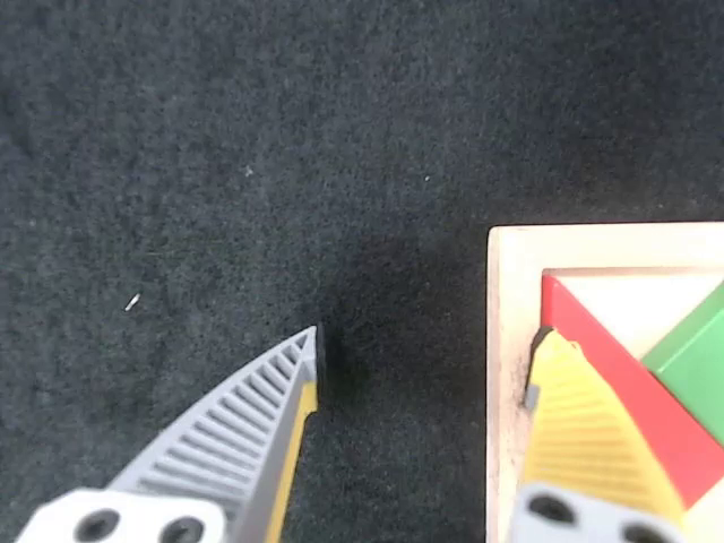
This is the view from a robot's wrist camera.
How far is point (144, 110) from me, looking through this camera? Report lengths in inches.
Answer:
roughly 4.6 inches
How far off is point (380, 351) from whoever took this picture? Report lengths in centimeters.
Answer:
roughly 12.6 centimeters
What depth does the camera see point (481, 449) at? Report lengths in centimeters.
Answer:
roughly 13.0 centimeters
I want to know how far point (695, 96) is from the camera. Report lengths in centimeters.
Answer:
roughly 12.1 centimeters
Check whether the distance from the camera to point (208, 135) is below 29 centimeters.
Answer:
yes
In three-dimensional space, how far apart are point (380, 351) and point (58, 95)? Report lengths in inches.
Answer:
roughly 3.7 inches
